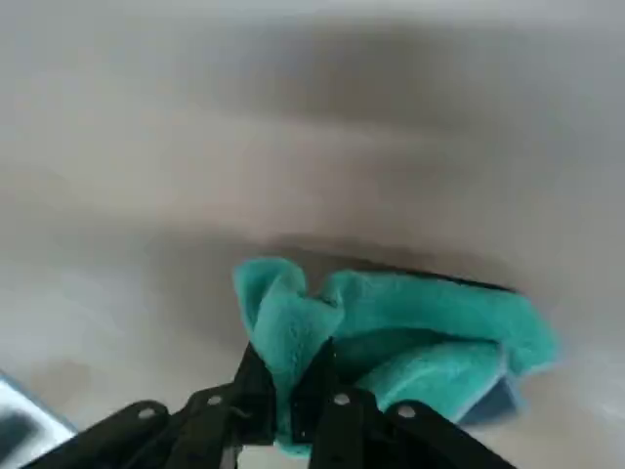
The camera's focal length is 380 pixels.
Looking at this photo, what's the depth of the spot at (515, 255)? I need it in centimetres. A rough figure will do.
Approximately 19 cm.
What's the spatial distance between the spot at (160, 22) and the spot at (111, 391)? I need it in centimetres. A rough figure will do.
Roughly 27 cm.
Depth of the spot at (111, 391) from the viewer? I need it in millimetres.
It's 293 mm away.
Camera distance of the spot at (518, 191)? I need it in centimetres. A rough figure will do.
The spot at (518, 191) sits about 17 cm away.
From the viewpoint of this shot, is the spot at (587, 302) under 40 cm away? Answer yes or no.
yes
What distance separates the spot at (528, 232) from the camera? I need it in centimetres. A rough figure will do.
18 cm or so.
